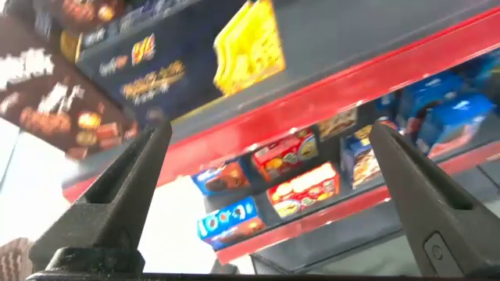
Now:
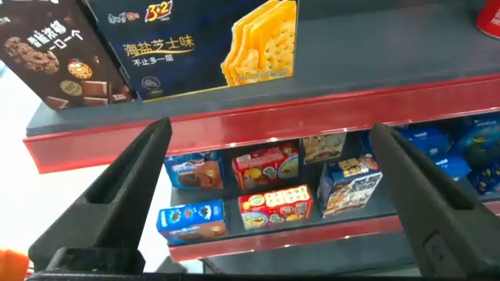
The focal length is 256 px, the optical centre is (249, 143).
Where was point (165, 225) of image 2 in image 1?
[205, 233]
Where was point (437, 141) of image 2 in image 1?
[451, 83]
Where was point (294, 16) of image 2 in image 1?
[271, 13]
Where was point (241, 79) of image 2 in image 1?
[237, 85]
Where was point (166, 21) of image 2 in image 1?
[153, 54]
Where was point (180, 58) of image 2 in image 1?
[175, 83]
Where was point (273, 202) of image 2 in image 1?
[301, 187]
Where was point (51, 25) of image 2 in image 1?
[54, 89]
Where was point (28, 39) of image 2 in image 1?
[38, 107]
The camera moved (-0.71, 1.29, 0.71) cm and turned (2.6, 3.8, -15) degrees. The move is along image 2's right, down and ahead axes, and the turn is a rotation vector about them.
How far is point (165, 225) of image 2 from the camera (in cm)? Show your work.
In image 1: (205, 233)
Lens distortion: small
With the camera's turn undone = (205, 233) rotated by (-2.6, -3.8, 15) degrees = (162, 230)
Parallax in y = 230 − 225 = 5 px, too small to triangulate
Estimated depth ≈ 50.7 cm
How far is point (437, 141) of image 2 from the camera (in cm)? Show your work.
In image 1: (451, 83)
Lens distortion: small
With the camera's turn undone = (451, 83) rotated by (-2.6, -3.8, 15) degrees = (431, 147)
Parallax in x = 431 − 437 = -6 px, too small to triangulate
Estimated depth ≈ 52.8 cm
